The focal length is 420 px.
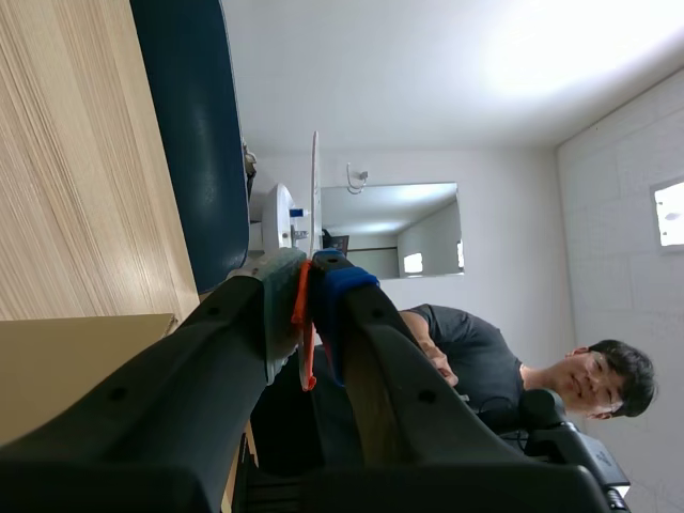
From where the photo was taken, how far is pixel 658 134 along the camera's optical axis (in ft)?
6.420

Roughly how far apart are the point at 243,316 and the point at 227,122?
1.704 ft

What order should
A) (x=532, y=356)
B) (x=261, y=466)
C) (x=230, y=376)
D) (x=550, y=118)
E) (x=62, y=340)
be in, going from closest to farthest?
(x=230, y=376)
(x=62, y=340)
(x=261, y=466)
(x=550, y=118)
(x=532, y=356)

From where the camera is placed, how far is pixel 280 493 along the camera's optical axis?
0.821 meters

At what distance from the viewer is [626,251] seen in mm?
2207

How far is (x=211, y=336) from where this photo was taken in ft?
0.264

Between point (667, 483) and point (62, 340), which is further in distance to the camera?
point (667, 483)

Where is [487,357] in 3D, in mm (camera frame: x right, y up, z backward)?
(363, -270, -1084)

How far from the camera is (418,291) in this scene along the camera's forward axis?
9.105 ft

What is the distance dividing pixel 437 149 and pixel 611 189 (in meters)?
1.048

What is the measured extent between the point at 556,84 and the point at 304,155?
154.9cm

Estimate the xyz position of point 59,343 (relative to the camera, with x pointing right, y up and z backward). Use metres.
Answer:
(-0.132, -0.041, -0.188)

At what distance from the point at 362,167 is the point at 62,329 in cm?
268.7

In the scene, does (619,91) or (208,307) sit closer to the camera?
(208,307)

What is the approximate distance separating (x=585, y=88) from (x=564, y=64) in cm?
27.8

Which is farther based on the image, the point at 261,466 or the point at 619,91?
the point at 619,91

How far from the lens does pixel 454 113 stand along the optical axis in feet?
7.443

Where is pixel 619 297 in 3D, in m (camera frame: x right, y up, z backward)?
(1.496, -0.242, -2.281)

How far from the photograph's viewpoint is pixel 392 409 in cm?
6.5

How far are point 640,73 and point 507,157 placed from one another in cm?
98.0

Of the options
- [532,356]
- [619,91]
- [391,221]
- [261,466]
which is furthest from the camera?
[391,221]

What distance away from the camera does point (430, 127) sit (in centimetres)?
243.8

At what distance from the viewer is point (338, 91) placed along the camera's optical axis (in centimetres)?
200.9
